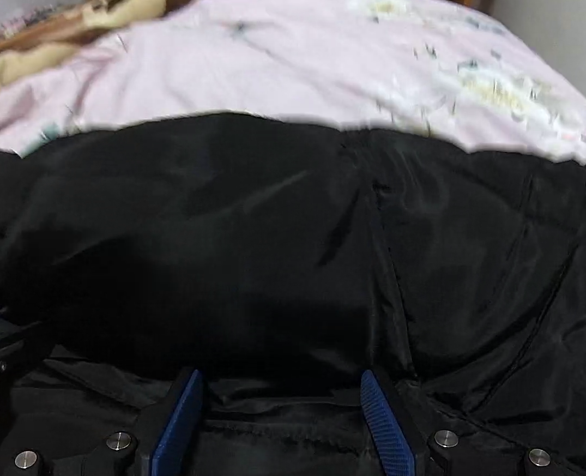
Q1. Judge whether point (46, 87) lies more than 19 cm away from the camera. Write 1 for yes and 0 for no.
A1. 1

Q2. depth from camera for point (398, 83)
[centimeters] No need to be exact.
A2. It's 33 cm away.

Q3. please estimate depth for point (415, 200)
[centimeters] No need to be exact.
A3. That's 13 cm.

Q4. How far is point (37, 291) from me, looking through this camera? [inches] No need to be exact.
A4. Depth: 4 in.

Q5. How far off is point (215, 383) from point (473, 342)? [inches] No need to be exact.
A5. I get 4 in.

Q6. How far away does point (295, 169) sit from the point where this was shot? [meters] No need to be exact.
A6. Approximately 0.12 m.

